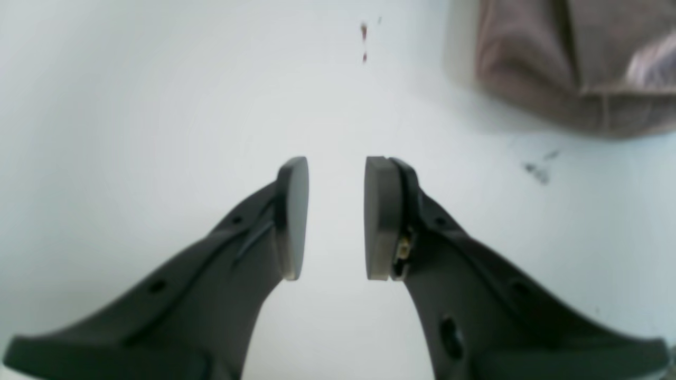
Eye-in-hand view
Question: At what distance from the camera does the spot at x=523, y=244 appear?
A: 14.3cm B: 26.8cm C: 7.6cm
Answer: A

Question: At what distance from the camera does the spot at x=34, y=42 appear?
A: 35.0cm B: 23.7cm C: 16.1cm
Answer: B

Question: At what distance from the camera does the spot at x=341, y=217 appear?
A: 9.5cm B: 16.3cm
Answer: B

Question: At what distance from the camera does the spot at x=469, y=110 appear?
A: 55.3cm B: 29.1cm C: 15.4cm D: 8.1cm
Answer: C

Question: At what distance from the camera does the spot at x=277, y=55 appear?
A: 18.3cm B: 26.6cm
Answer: A

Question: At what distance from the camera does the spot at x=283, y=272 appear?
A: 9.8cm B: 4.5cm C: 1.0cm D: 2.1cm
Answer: A

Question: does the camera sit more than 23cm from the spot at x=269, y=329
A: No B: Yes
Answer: A

